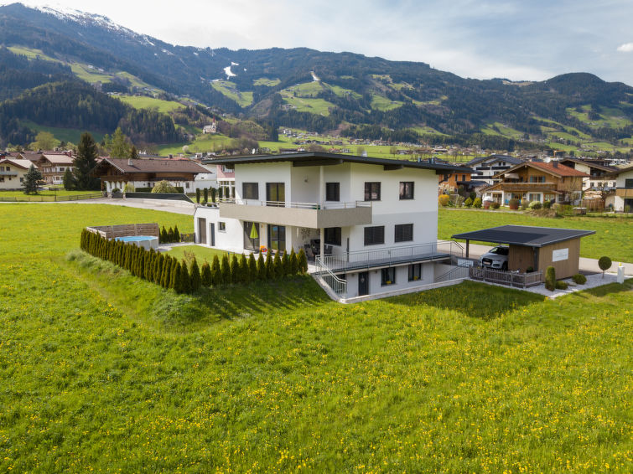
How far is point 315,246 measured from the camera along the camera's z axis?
2908cm

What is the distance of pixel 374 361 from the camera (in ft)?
53.5

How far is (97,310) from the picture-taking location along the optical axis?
66.4 feet

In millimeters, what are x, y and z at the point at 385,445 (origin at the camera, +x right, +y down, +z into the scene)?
(1860, 5660, 11359)

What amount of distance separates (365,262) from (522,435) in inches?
658

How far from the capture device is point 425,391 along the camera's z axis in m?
14.2

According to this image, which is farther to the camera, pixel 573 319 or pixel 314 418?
pixel 573 319

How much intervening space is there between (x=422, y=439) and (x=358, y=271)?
51.0 ft

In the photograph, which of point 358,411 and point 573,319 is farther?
point 573,319

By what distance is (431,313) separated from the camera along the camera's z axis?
21531mm

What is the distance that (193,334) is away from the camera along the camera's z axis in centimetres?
1791

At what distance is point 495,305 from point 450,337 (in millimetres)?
5763

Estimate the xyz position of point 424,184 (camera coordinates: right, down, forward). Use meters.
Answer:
(8.26, -4.00, 32.06)

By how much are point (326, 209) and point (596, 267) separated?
828 inches

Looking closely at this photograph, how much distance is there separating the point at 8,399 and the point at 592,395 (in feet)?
60.7

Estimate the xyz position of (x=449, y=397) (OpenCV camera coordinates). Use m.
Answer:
(4.36, 5.25, 13.73)

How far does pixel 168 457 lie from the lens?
1100cm

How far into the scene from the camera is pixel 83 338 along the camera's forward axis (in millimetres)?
17234

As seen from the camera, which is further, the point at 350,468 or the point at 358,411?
the point at 358,411

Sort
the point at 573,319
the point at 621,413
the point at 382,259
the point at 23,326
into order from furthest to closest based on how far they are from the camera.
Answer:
the point at 382,259, the point at 573,319, the point at 23,326, the point at 621,413

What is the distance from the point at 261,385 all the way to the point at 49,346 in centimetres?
866

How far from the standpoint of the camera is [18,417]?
12320 millimetres

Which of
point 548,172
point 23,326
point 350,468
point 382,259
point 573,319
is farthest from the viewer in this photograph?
point 548,172
